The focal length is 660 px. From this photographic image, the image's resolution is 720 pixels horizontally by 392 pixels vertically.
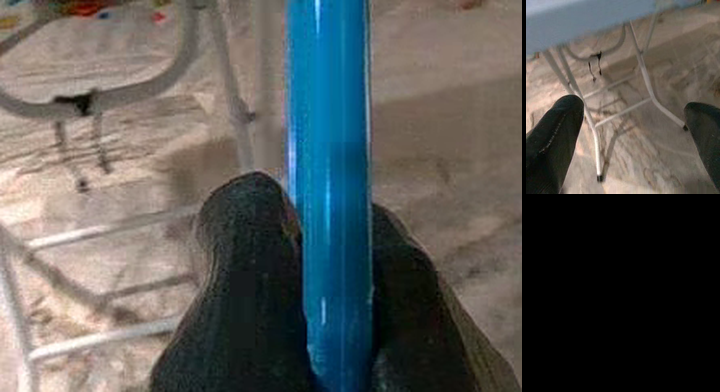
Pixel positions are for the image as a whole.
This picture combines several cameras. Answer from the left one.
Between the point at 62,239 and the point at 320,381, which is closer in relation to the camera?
the point at 320,381

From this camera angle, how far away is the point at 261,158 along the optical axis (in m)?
0.83

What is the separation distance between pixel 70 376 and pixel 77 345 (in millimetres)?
164

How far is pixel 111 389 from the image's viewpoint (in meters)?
0.95

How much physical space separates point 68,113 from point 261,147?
9.30 inches

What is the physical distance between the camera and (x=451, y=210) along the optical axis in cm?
114.6

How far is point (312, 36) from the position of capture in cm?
6.9

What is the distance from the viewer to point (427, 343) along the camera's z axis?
6.2cm

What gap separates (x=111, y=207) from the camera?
1.28 metres

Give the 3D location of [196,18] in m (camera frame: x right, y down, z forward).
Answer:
(-0.077, -0.210, 0.783)

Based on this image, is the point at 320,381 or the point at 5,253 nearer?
the point at 320,381

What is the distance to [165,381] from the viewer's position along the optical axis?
0.06m

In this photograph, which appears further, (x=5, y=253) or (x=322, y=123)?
(x=5, y=253)

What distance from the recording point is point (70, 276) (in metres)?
1.14

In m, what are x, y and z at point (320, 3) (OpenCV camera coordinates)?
(0.006, -0.020, 0.070)

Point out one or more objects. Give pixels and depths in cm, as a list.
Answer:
- blue bar (329,75): 6.7 cm
